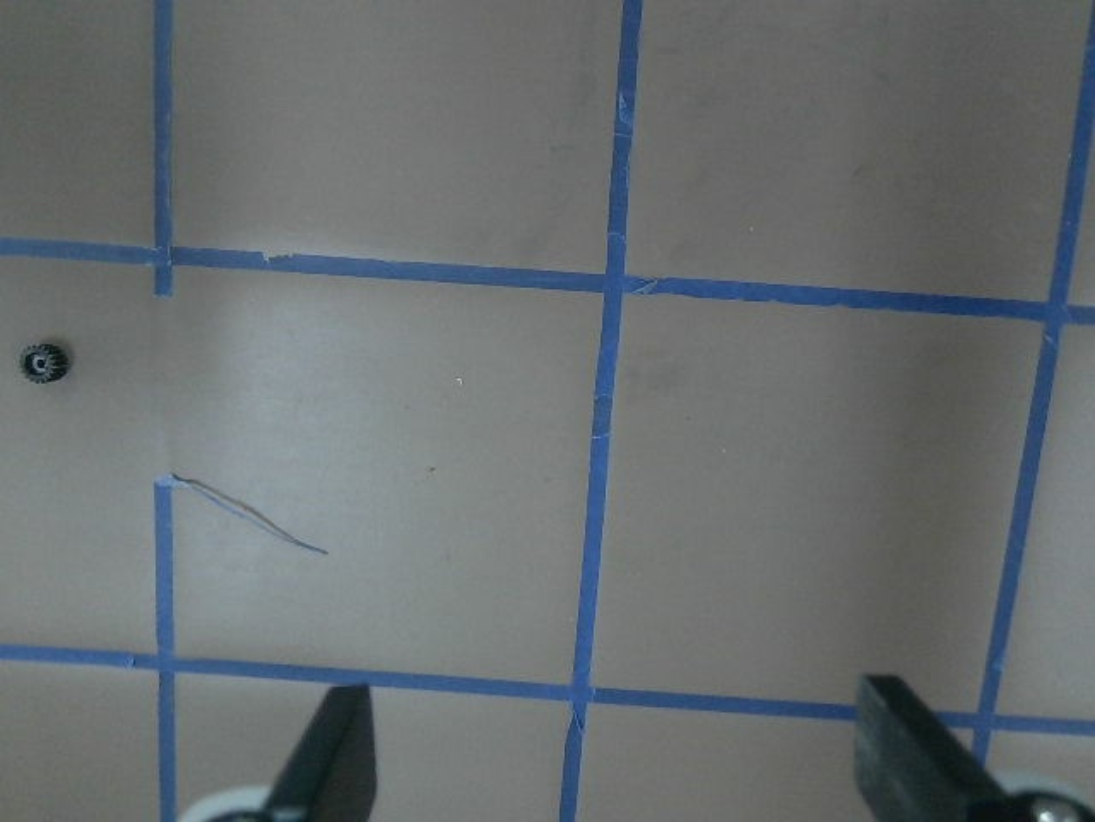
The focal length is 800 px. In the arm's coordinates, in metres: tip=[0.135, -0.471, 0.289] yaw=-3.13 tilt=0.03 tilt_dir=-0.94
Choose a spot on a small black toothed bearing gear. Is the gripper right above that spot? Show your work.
Small black toothed bearing gear: at (43, 363)
Going straight down, the gripper lands at: (583, 470)
Gap right in the image ≈ -0.298 m
Gap up in the image ≈ 0.065 m
Image right, in the arm's axes = (cos(yaw), sin(yaw)) = (cos(-3.13), sin(-3.13)) = (-1.000, -0.012)
Image up, in the arm's axes = (-sin(yaw), cos(yaw)) = (0.012, -1.000)
Move = gap right × image right + gap up × image up = -0.298 × (-1.000, -0.012) + 0.065 × (0.012, -1.000) = (0.299, -0.061) m
Goal = tip + move = (0.135, -0.471) + (0.299, -0.061) = (0.434, -0.532) m
Length of the move = √(0.299² + (-0.061)²) = 0.305 m
Lined up (within 0.02 m)? 0.305 ≥ 0.02, so no
